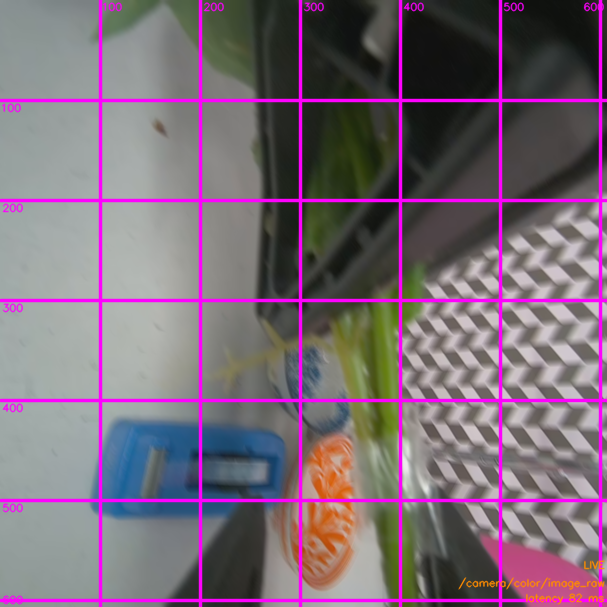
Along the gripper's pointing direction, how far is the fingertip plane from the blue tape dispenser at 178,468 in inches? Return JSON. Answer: {"value_in": 3.5}
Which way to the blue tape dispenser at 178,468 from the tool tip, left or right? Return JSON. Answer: {"value": "left"}
